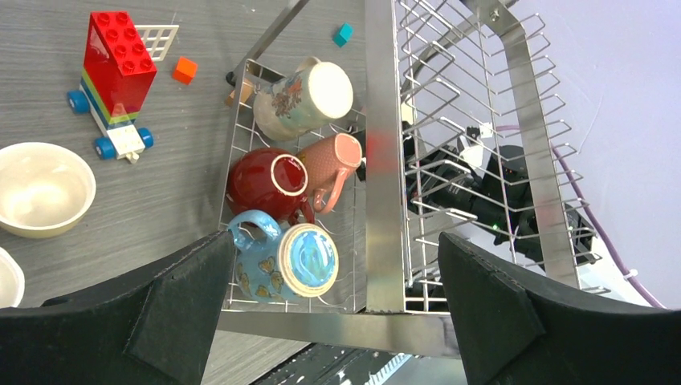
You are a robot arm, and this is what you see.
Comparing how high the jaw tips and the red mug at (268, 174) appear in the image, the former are lower.
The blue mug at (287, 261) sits 9.3 inches from the gripper's fingertips.
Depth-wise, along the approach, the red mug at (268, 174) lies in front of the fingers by 8.4 inches.
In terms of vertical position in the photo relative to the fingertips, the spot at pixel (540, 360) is further down.
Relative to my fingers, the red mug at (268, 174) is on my left.
